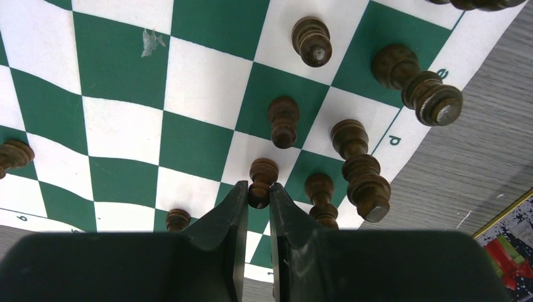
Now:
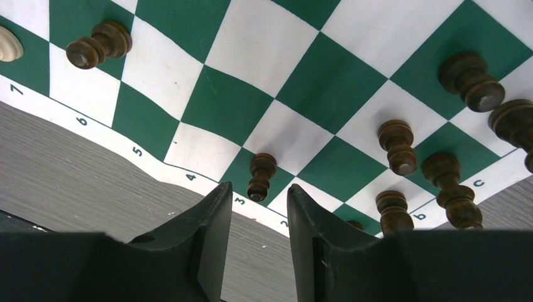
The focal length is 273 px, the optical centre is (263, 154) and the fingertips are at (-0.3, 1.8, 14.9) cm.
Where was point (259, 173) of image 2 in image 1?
[171, 228]
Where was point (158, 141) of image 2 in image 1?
[86, 220]
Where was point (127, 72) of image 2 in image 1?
[40, 172]
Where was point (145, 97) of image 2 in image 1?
[61, 188]
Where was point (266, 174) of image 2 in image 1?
[177, 228]
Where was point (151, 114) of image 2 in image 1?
[71, 200]
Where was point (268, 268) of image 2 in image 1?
out of view
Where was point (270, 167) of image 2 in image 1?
[180, 221]
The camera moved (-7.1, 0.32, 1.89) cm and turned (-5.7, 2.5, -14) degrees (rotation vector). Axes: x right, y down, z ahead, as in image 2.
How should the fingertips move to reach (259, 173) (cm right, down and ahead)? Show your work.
Same point in image 1: (171, 228)
Lens distortion: small
Without the rotation = (171, 228) rotated by (5.7, -2.5, 14) degrees = (147, 175)
Parallax in x = 147 - 259 = -112 px
Pixels from centre = 147 - 263 = -116 px
Depth = (focal length * move right - pixels from centre * move ahead) / parallax = (273 * (-7.1) - (-116) * 1.89) / (-112) = (-1938.3 - (-219.24)) / (-112) = -1719.06 / (-112) = 15.3 cm
Right of the camera = (x - centre x) * depth / focal length = (259 - 263) * 15.3 / 273 = -0.2 cm
Down from the camera = (y - centre y) * depth / focal length = (173 - 154) * 15.3 / 273 = 1.1 cm
From the fingertips = (right, down, depth) - fingertips = (-0.2, 1.1, 15.3) - (-0.3, 1.8, 14.9) = (0.1, -0.7, 0.4) cm
Would the fingertips close on that exact spot? maybe
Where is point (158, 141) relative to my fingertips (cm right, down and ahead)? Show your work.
Same point in image 1: (86, 220)
Lens distortion: small
Without the rotation = (86, 220) rotated by (5.7, -2.5, 14) degrees = (63, 147)
Parallax in x = 63 - 158 = -95 px
Pixels from centre = 63 - 263 = -200 px
Depth = (focal length * move right - pixels from centre * move ahead) / parallax = (273 * (-7.1) - (-200) * 1.89) / (-95) = (-1938.3 - (-378)) / (-95) = -1560.3 / (-95) = 16.4 cm
Right of the camera = (x - centre x) * depth / focal length = (158 - 263) * 16.4 / 273 = -6.3 cm
Down from the camera = (y - centre y) * depth / focal length = (141 - 154) * 16.4 / 273 = -0.8 cm
From the fingertips = (right, down, depth) - fingertips = (-6.3, -0.8, 16.4) - (-0.3, 1.8, 14.9) = (-6.0, -2.6, 1.5) cm
Would the fingertips close on that exact spot? no
